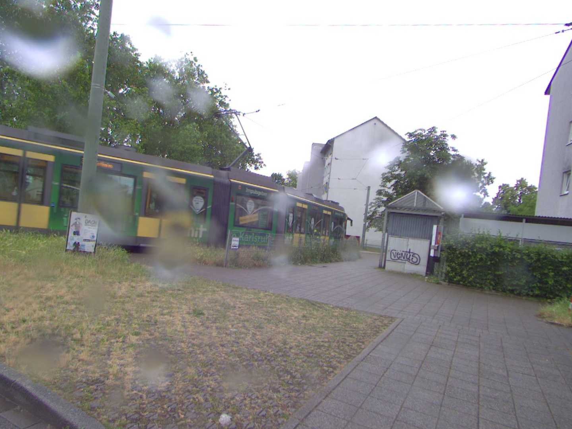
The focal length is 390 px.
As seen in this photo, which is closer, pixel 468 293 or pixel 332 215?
pixel 468 293

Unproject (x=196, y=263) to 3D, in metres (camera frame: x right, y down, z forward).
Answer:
(-2.82, 1.46, 12.02)

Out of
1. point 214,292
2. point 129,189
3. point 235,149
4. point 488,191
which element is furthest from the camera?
point 488,191

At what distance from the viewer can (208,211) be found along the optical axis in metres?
14.4

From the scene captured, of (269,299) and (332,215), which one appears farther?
(332,215)

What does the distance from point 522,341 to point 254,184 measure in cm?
1148

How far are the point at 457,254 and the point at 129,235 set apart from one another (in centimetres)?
1055

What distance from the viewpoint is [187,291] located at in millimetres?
7261

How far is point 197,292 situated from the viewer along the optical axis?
733cm

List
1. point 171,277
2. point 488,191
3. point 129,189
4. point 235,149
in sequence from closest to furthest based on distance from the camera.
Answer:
1. point 171,277
2. point 129,189
3. point 235,149
4. point 488,191

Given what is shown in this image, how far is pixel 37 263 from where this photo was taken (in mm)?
7490

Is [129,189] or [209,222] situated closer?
[129,189]

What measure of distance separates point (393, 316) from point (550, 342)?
2446 mm

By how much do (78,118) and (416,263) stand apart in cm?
1915

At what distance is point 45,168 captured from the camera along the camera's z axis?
11067 millimetres

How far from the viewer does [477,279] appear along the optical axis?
12510mm

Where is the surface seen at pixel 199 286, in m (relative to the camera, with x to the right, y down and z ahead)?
(-1.79, 1.43, 7.91)

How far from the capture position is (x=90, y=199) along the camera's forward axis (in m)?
8.87

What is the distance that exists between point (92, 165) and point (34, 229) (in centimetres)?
379

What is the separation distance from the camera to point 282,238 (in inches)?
703

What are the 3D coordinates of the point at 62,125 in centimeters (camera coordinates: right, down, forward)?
(-1346, -518, 2298)

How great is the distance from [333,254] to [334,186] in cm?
3662

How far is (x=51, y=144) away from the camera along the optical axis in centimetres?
1140
